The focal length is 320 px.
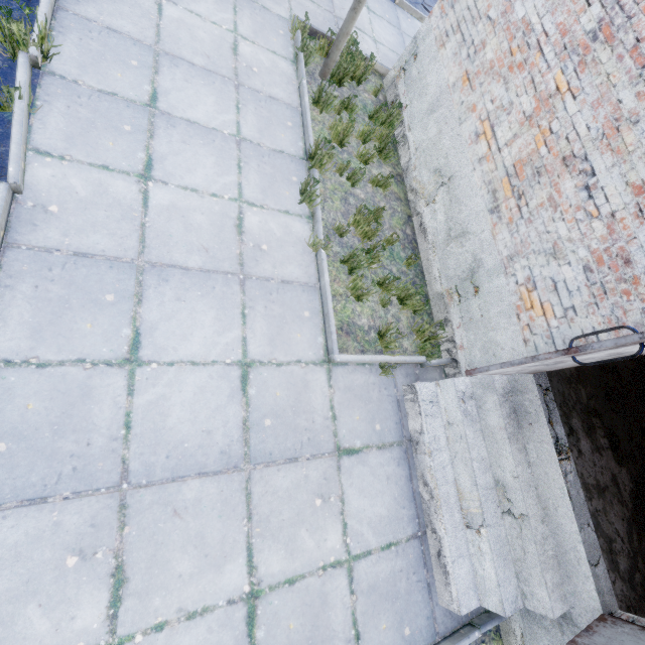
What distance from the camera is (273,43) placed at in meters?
5.20

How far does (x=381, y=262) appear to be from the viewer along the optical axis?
4832 millimetres

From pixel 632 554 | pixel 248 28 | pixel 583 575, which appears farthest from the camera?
pixel 248 28

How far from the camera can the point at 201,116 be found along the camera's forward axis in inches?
160

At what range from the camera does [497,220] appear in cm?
421

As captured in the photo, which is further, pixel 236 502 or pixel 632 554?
pixel 632 554

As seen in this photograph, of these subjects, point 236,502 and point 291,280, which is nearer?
point 236,502

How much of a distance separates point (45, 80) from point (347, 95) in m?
4.39

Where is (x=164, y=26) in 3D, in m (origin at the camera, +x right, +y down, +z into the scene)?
(-2.06, -3.87, 4.22)

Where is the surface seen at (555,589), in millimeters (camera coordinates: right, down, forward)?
(2357, 2693, 3258)

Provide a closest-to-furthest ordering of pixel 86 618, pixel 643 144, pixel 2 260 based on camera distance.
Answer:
pixel 86 618
pixel 2 260
pixel 643 144

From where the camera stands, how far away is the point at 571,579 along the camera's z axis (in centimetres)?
327

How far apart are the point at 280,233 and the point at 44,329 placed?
8.40 ft

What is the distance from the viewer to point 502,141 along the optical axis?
4.21 metres

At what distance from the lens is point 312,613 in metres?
2.94

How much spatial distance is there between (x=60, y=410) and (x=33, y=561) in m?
1.00

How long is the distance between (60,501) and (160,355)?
4.13ft

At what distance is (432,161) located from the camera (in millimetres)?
5242

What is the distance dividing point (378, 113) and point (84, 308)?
5.53m

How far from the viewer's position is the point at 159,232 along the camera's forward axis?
11.0 ft

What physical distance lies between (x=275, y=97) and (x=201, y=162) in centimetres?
192

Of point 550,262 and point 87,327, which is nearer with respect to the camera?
point 87,327

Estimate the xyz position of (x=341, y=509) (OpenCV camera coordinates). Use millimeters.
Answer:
(195, 1951, 3365)
